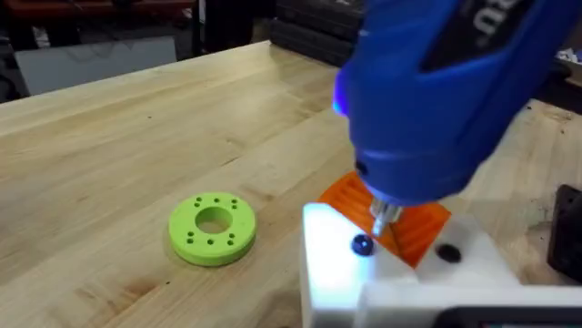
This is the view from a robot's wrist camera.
Prompt: Does the spot at (x=93, y=90) fall at a range of less than 40 centimetres from the camera? Yes or no?
Response: no

Prompt: Would you say the spot at (x=198, y=30) or the spot at (x=405, y=77) is farther from the camera?
Response: the spot at (x=198, y=30)

Prompt: depth from camera for the spot at (x=280, y=172)
Response: roughly 45.0 centimetres

Prompt: What depth would a depth sensor at the camera report for the spot at (x=369, y=169)?
Response: roughly 10.3 centimetres

Prompt: Based on this photo, what's the distance between the spot at (x=369, y=169) and the spot at (x=188, y=91)?
Response: roughly 55.5 centimetres

Prompt: Camera-to-spot at (x=188, y=91) range?
Response: roughly 59.9 centimetres

Prompt: Tell me the distance from the viewpoint to the spot at (x=120, y=125).
Response: roughly 48.8 centimetres

